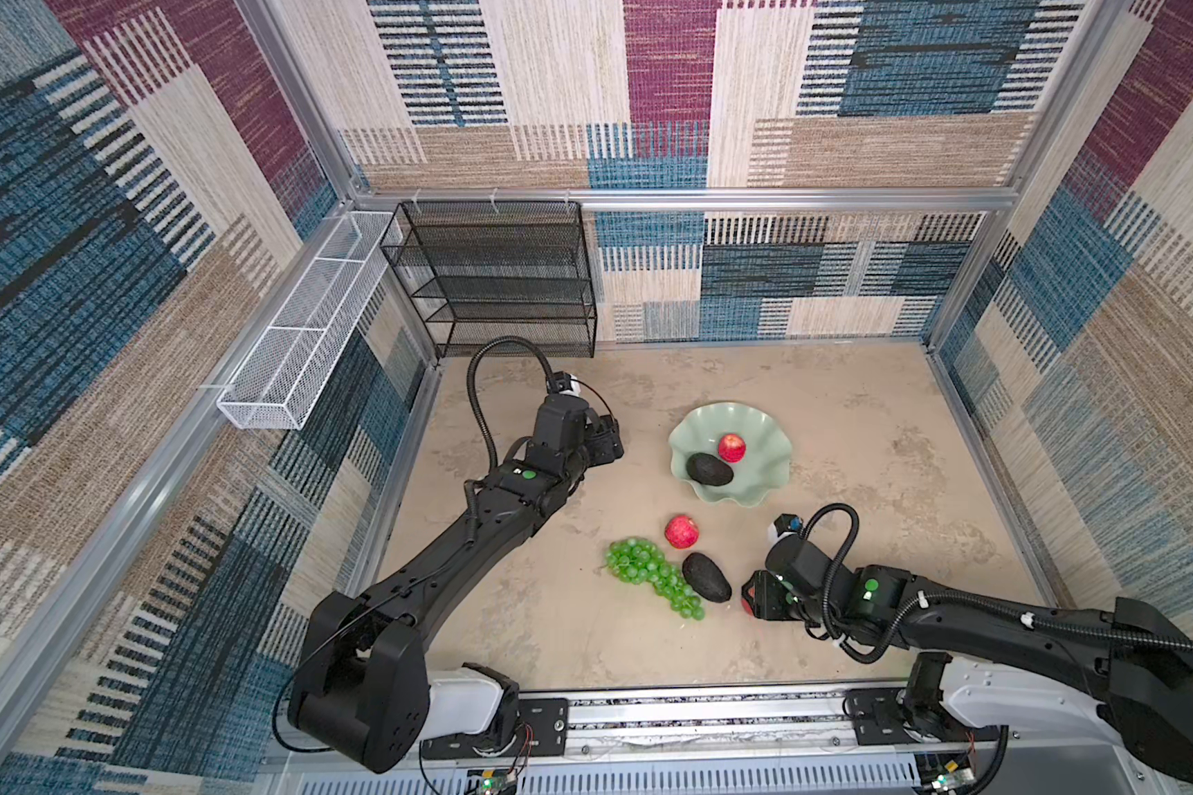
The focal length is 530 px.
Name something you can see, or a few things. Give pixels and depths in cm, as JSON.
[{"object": "white wire mesh basket", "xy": [275, 387], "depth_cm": 71.3}, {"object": "black wire mesh shelf", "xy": [484, 278], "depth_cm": 112.1}]
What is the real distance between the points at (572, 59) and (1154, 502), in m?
1.040
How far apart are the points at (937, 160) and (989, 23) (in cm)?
21.1
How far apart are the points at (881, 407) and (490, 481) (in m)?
0.847
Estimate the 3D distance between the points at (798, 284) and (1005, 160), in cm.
42.3
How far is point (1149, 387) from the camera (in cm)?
71.6
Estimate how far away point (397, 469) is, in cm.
108.0
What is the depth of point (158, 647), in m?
0.588
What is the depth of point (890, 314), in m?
1.222
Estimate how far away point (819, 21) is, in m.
0.763
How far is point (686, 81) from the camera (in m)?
0.823
